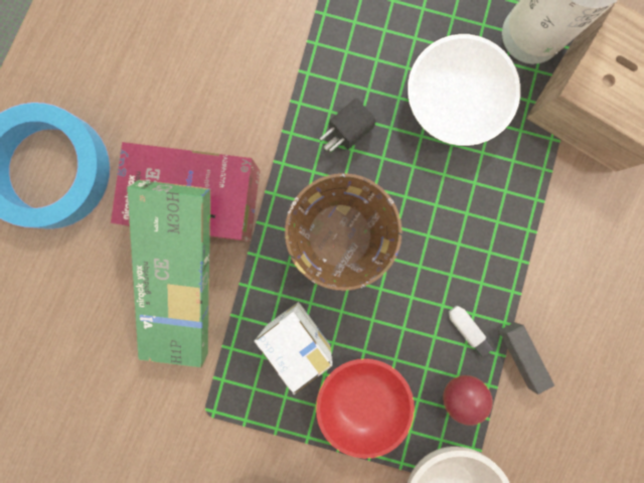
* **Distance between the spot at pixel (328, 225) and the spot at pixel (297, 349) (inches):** 4.8in
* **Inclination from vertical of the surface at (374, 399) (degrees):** 90 degrees
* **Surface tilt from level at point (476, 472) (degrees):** 40 degrees
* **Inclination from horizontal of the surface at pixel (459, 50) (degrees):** 60 degrees
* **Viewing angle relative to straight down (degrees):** 2 degrees
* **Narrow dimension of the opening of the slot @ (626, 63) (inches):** 0.3in
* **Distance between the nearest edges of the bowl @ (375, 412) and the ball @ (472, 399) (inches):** 1.1in
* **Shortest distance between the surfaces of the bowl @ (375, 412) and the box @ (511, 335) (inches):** 3.8in
